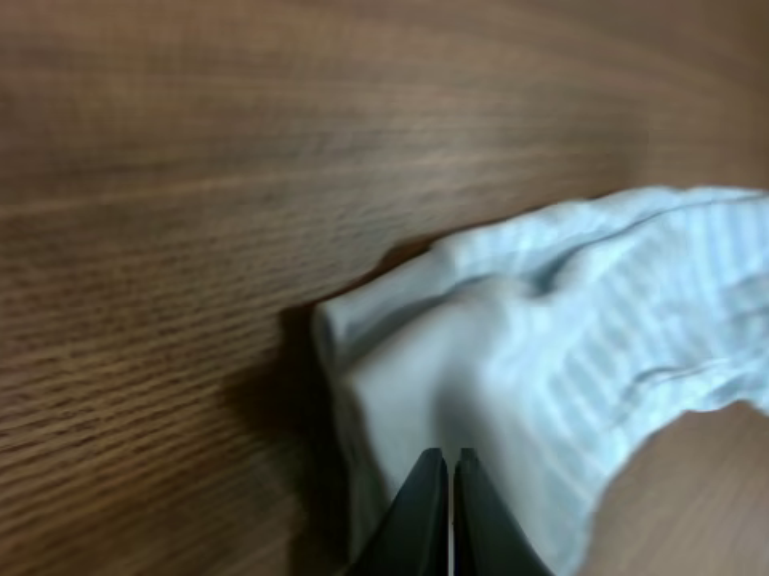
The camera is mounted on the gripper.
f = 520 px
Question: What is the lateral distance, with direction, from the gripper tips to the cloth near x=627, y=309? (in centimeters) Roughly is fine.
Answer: Best guess: 6 cm right.

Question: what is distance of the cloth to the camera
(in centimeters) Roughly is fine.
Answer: It's 18 cm away.

